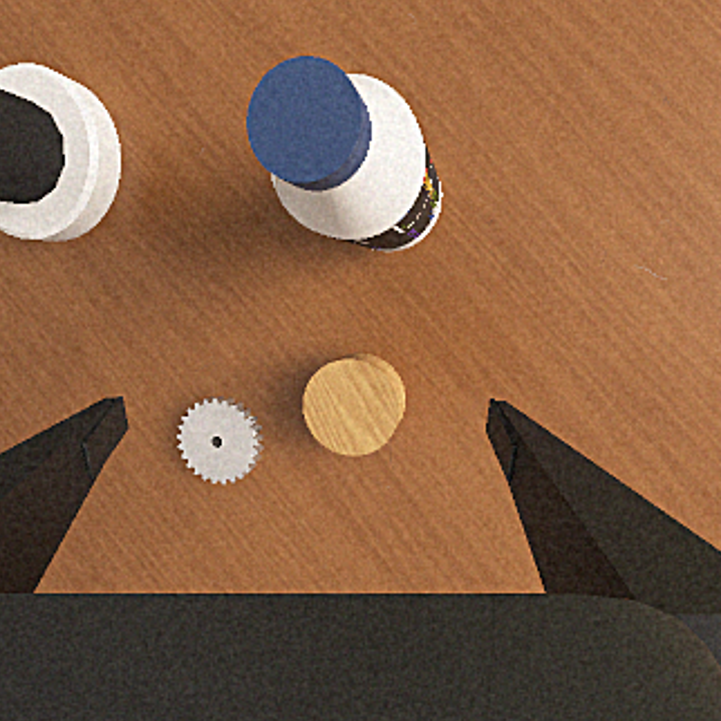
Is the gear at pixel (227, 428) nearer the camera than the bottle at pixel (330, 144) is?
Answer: No.
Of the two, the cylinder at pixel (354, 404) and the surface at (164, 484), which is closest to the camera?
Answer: The cylinder at pixel (354, 404).
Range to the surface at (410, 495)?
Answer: Roughly 27.6 centimetres.
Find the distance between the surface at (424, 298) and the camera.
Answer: Roughly 25.9 centimetres.
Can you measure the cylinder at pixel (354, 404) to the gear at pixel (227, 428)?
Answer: Roughly 7.8 centimetres.
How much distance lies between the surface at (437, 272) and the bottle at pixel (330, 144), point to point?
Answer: Roughly 13.5 centimetres.
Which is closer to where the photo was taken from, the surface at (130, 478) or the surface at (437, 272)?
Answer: The surface at (437, 272).
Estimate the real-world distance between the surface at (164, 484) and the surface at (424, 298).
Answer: Roughly 18.6 centimetres.
